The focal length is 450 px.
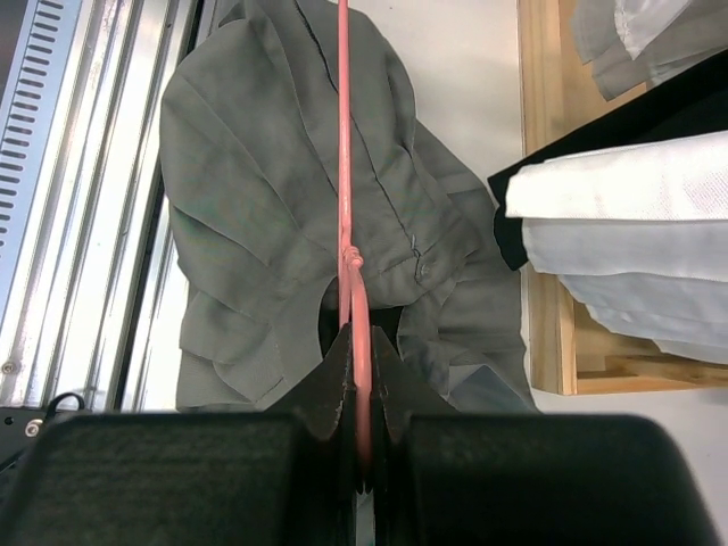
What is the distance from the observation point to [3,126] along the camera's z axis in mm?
375

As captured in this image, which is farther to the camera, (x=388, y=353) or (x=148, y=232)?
(x=148, y=232)

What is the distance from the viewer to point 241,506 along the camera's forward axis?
3.0cm

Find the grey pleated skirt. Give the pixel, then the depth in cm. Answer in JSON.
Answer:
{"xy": [263, 193], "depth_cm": 38.8}

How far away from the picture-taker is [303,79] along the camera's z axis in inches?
15.39

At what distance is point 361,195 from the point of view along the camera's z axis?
1.351 ft

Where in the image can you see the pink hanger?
[344, 171]

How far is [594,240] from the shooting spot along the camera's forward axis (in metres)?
0.24

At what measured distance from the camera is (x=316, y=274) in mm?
383

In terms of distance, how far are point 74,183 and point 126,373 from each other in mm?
172

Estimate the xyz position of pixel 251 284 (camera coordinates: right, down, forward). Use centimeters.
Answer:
(-9.7, 0.6, 37.2)

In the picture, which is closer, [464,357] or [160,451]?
[160,451]

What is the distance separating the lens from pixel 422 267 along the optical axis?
0.43m

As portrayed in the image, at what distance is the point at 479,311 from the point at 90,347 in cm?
36.7

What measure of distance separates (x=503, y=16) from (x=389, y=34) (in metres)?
0.15

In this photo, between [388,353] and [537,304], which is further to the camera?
[537,304]

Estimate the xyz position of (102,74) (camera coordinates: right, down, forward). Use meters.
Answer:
(-0.241, -0.184, 0.399)

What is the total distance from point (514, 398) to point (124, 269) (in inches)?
14.49

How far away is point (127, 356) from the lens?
0.39m
